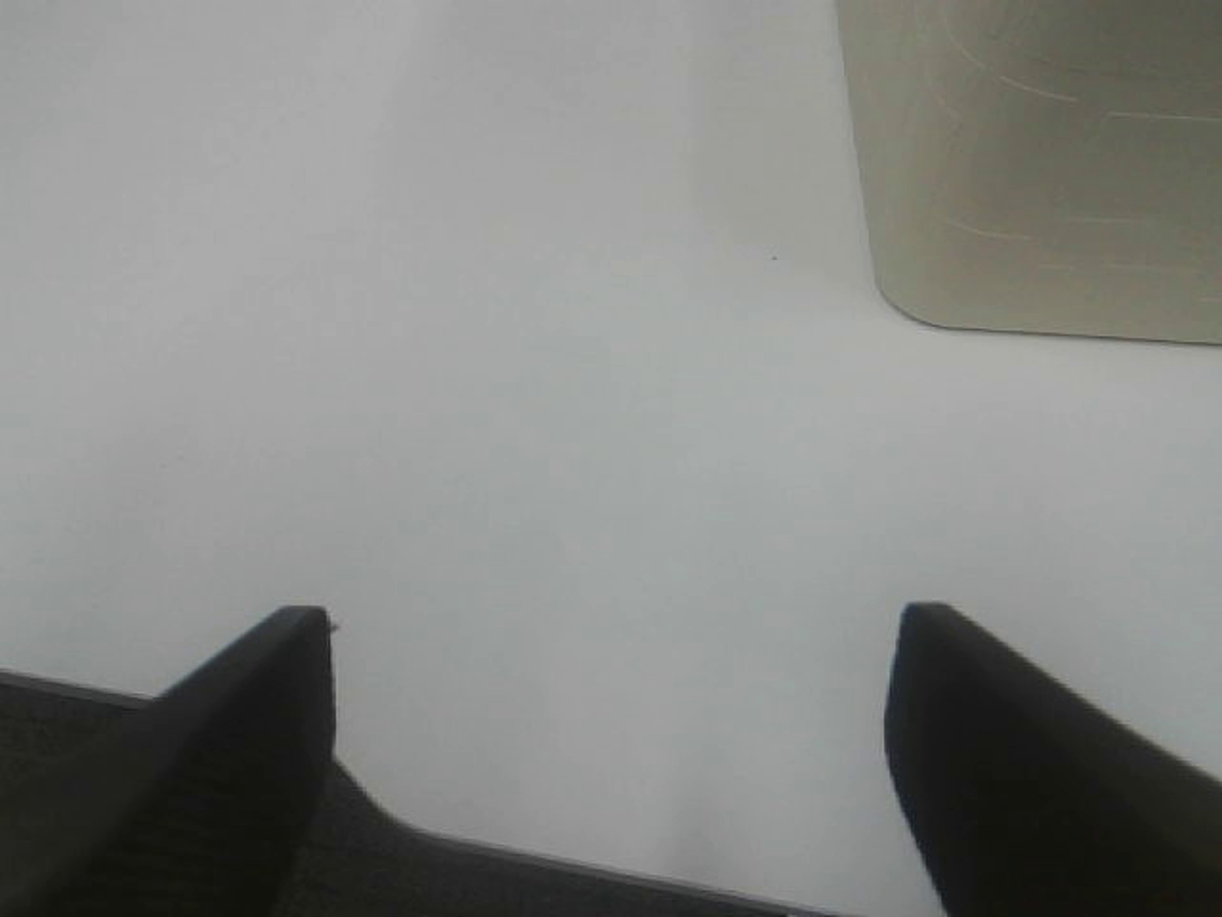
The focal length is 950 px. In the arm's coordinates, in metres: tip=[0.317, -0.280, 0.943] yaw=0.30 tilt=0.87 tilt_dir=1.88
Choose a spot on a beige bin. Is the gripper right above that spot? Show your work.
Beige bin: at (1041, 165)
Spot straight below the gripper: (602, 842)
Error right in the picture ≈ 0.149 m
Error up in the picture ≈ 0.203 m
Picture right, in the arm's axes = (cos(yaw), sin(yaw)) = (cos(0.30), sin(0.30)) = (0.955, 0.296)
Picture up, in the arm's axes = (-sin(yaw), cos(yaw)) = (-0.296, 0.955)
Move = error right × picture right + error up × picture up = 0.149 × (0.955, 0.296) + 0.203 × (-0.296, 0.955) = (0.082, 0.238) m
Goal = tip + move = (0.317, -0.280) + (0.082, 0.238) = (0.399, -0.042) m
Distance to move = √(0.082² + 0.238²) = 0.252 m
Lined up (within 0.02 m)? 0.252 ≥ 0.02, so no
